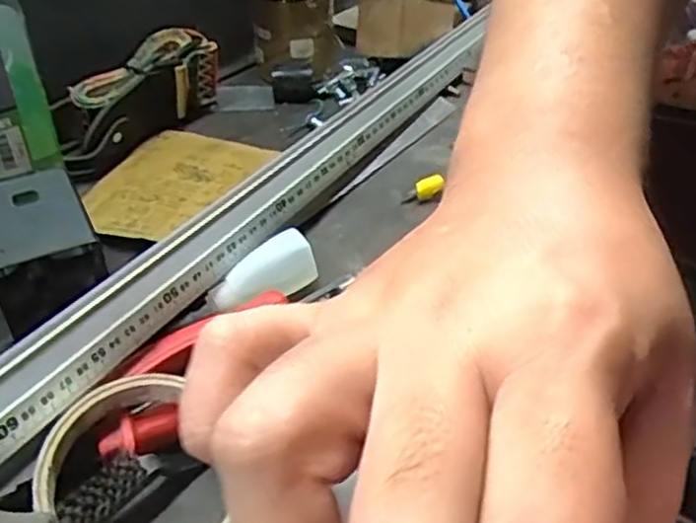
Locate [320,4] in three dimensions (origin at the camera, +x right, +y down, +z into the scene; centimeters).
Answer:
(-2.4, -22.3, 62.1)

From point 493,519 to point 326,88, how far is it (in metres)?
0.52

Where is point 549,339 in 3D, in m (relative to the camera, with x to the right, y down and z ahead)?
(0.038, 0.015, 0.136)

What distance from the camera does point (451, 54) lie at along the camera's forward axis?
614 mm

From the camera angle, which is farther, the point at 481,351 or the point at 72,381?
the point at 72,381

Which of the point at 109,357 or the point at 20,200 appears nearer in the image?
the point at 109,357

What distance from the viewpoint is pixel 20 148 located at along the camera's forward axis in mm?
433

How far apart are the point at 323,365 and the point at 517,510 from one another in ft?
0.15

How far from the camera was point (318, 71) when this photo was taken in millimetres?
638

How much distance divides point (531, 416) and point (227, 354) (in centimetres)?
6.6

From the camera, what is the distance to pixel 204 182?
0.50 metres

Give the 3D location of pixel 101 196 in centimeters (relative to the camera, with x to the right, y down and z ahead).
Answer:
(-17.0, -4.4, 49.1)

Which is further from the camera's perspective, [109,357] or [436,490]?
[109,357]

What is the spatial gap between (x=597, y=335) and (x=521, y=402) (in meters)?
0.02

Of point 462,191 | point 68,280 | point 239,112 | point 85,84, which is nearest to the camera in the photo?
point 462,191

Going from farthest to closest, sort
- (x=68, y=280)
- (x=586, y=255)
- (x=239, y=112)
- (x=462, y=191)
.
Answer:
(x=239, y=112) → (x=68, y=280) → (x=462, y=191) → (x=586, y=255)

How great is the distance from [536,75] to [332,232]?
24.3cm

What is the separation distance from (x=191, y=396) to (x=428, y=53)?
1.598 feet

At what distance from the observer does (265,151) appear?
54.5 centimetres

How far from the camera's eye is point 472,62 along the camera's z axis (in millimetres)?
638

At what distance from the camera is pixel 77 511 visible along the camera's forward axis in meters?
0.28

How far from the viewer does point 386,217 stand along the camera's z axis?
477 millimetres

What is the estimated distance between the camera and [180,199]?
48.2 centimetres
